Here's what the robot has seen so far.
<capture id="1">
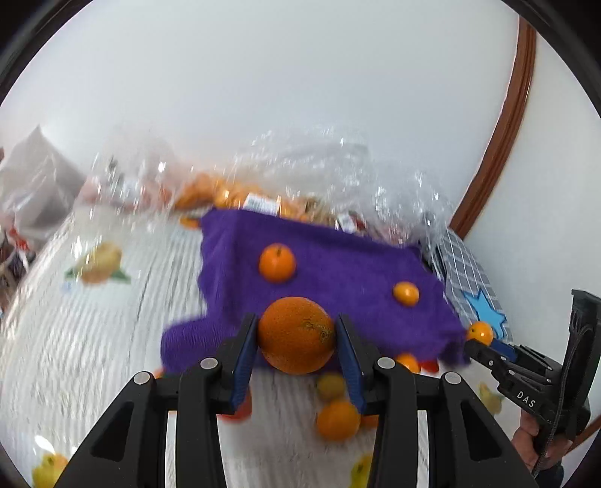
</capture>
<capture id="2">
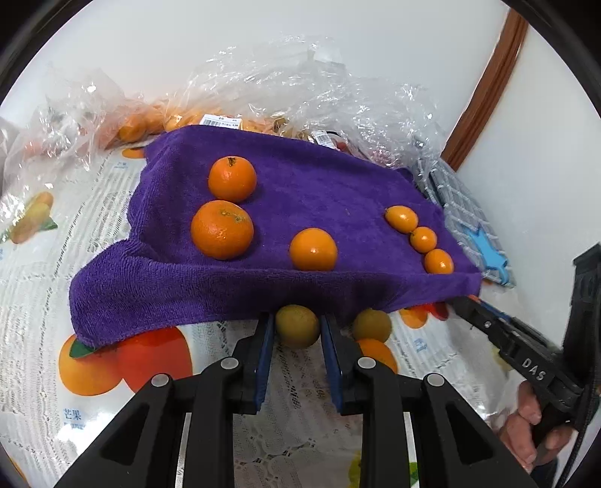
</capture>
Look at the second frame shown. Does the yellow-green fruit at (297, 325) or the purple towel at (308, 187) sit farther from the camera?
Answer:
The purple towel
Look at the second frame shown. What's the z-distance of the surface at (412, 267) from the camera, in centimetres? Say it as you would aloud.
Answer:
Twenty-two centimetres
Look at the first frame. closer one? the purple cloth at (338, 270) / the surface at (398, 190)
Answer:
The purple cloth at (338, 270)
